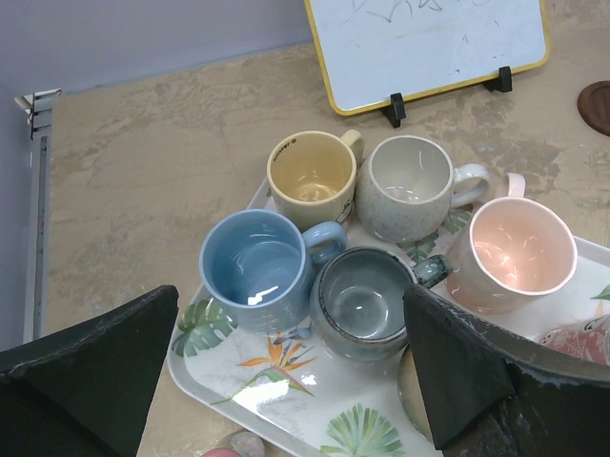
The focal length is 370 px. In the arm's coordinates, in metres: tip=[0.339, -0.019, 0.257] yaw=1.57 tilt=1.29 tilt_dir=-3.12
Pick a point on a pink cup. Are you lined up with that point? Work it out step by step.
Pink cup: pixel (513, 256)
Where the gripper would land if it went straight down: (312, 364)
Gap right in the picture ≈ 0.198 m
Gap up in the picture ≈ 0.092 m
Picture right, in the arm's axes = (cos(yaw), sin(yaw)) = (cos(1.57), sin(1.57)) = (0.001, 1.000)
Picture up, in the arm's axes = (-sin(yaw), cos(yaw)) = (-1.000, 0.001)
Move = gap right · picture right + gap up · picture up = 0.198 · (0.001, 1.000) + 0.092 · (-1.000, 0.001) = (-0.092, 0.198) m
Goal = tip + move = (0.339, -0.019) + (-0.092, 0.198) = (0.247, 0.179) m
Distance to move = √((-0.092)² + 0.198²) = 0.218 m
Lined up (within 0.02 m)? 0.218 ≥ 0.02, so no
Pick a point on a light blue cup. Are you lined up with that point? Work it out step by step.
Light blue cup: pixel (257, 261)
Where the gripper would land if it went straight down: (312, 364)
Gap right in the picture ≈ -0.054 m
Gap up in the picture ≈ 0.098 m
Picture right, in the arm's axes = (cos(yaw), sin(yaw)) = (cos(1.57), sin(1.57)) = (0.001, 1.000)
Picture up, in the arm's axes = (-sin(yaw), cos(yaw)) = (-1.000, 0.001)
Move = gap right · picture right + gap up · picture up = -0.054 · (0.001, 1.000) + 0.098 · (-1.000, 0.001) = (-0.098, -0.054) m
Goal = tip + move = (0.339, -0.019) + (-0.098, -0.054) = (0.241, -0.073) m
Distance to move = √((-0.098)² + (-0.054)²) = 0.112 m
Lined up (within 0.02 m)? 0.112 ≥ 0.02, so no
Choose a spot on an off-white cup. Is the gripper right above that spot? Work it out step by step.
Off-white cup: pixel (312, 166)
Where the gripper would land if it went straight down: (312, 364)
Gap right in the picture ≈ 0.004 m
Gap up in the picture ≈ 0.184 m
Picture right, in the arm's axes = (cos(yaw), sin(yaw)) = (cos(1.57), sin(1.57)) = (0.001, 1.000)
Picture up, in the arm's axes = (-sin(yaw), cos(yaw)) = (-1.000, 0.001)
Move = gap right · picture right + gap up · picture up = 0.004 · (0.001, 1.000) + 0.184 · (-1.000, 0.001) = (-0.184, 0.004) m
Goal = tip + move = (0.339, -0.019) + (-0.184, 0.004) = (0.155, -0.015) m
Distance to move = √((-0.184)² + 0.004²) = 0.184 m
Lined up (within 0.02 m)? 0.184 ≥ 0.02, so no
